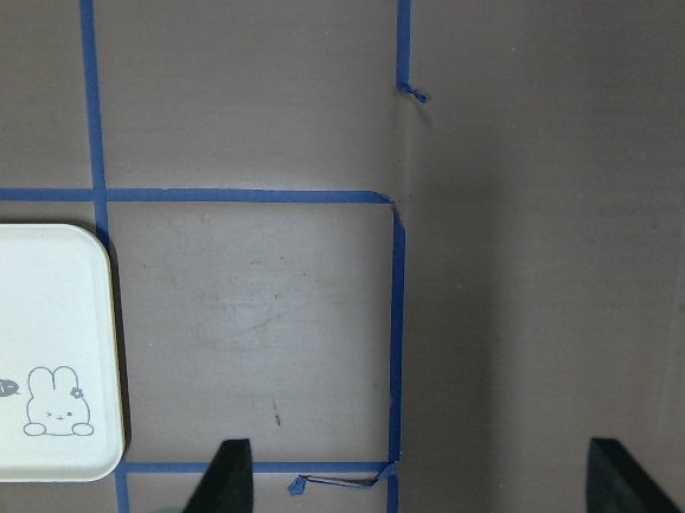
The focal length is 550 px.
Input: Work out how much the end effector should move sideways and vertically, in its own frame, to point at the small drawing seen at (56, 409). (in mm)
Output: Move the gripper 293 mm to the left and 111 mm down.
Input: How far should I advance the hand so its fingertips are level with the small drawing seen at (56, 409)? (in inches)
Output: 12 in along the approach axis.
